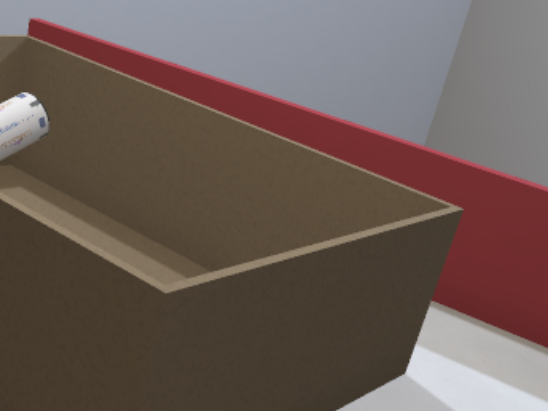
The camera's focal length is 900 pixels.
farther from lens, the spot at pixel 308,137 or the spot at pixel 313,234	spot at pixel 308,137
the spot at pixel 78,145 depth (inches)	42.8
depth at the spot at pixel 126,179 (inches)	41.3
depth to the spot at pixel 273,160 (inches)	36.6
the spot at pixel 344,147 ↔ the spot at pixel 126,179 distance (inches)	10.5
3D distance between the spot at pixel 78,145 and the spot at pixel 273,160 (inches)	11.2
